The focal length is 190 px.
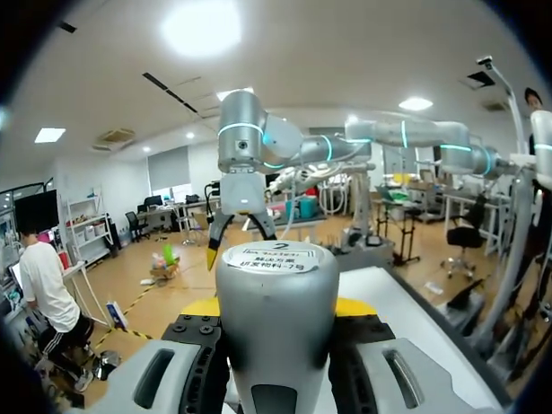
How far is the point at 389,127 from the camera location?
0.56 metres

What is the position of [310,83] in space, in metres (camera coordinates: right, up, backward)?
(0.540, 2.040, -2.627)

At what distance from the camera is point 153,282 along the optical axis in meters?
2.10

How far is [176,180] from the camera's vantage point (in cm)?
494.5

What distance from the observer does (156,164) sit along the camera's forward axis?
4797 millimetres

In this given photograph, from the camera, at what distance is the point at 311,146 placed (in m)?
0.56

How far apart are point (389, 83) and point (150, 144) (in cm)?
536.4

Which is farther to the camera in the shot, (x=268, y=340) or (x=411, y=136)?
(x=411, y=136)

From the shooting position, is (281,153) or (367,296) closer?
(281,153)

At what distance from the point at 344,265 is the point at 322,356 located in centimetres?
72.6

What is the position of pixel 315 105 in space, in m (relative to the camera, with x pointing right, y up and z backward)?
(0.829, 2.200, -3.625)

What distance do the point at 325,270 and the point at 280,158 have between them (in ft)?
1.35

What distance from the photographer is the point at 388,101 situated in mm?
3059

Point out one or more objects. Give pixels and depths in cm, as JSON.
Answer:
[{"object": "probe", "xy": [276, 319], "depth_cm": 5.8}]

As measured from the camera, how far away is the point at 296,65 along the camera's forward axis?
2.02m

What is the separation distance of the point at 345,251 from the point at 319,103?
305.1 cm

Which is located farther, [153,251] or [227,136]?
[153,251]

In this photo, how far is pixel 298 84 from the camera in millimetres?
2650
